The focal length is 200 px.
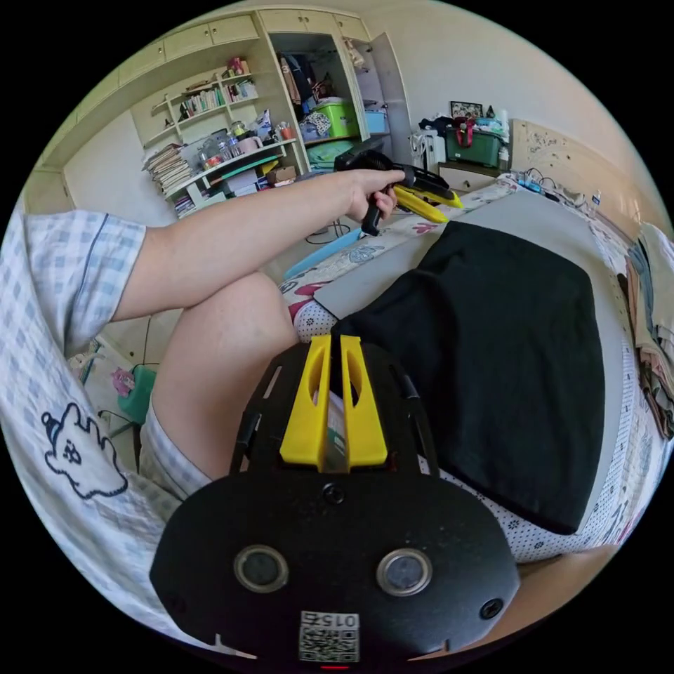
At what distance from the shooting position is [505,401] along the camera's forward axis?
0.214 meters

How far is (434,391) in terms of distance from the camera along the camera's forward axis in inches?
9.98

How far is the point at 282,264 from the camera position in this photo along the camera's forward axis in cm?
232.9

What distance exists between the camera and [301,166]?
2.207 m

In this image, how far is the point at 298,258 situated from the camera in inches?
90.62

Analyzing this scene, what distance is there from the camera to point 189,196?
69.04 inches

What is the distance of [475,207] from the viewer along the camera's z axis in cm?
73.4

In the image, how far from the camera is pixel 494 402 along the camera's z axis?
0.717 feet

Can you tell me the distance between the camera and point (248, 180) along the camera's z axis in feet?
7.408
